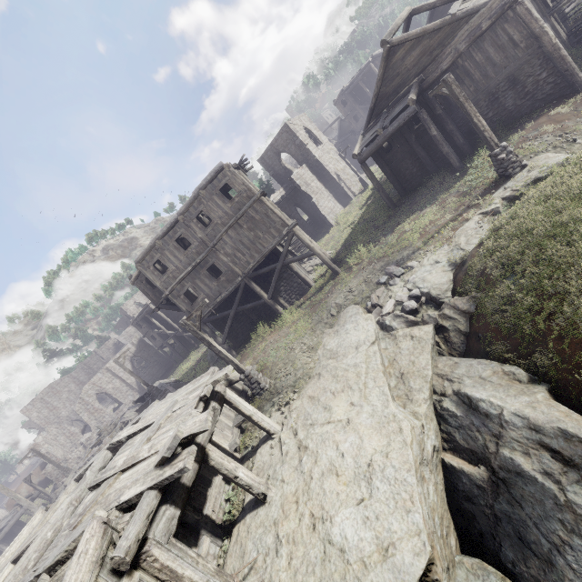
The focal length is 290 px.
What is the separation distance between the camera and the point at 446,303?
10047mm

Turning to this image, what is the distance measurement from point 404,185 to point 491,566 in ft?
67.6

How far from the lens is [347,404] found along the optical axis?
336 inches

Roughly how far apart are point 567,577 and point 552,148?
47.0 ft

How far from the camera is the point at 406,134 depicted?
18.6 meters

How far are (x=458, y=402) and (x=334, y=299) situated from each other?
1003 centimetres

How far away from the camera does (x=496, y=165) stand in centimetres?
1234

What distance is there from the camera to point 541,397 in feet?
19.2

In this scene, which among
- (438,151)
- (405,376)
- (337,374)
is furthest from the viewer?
(438,151)

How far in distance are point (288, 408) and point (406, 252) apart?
9145mm

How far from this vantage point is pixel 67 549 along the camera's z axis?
4730 mm

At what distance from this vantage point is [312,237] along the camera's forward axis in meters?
34.1

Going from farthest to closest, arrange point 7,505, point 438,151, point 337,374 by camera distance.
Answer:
point 7,505 > point 438,151 > point 337,374

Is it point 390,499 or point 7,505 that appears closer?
point 390,499

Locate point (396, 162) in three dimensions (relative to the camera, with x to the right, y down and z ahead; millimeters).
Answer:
(7401, -8989, 20328)

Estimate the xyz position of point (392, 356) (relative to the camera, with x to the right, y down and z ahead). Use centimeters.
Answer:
(353, 226, 1013)

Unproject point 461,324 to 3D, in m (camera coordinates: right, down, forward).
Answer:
(5.48, 1.07, 9.35)

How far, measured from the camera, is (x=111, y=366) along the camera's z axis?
4494 centimetres

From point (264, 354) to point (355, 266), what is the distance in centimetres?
774

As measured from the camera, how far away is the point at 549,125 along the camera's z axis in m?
13.1

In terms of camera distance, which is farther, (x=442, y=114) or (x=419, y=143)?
(x=419, y=143)

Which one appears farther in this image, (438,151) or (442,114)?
(438,151)

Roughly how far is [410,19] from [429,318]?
2019 centimetres
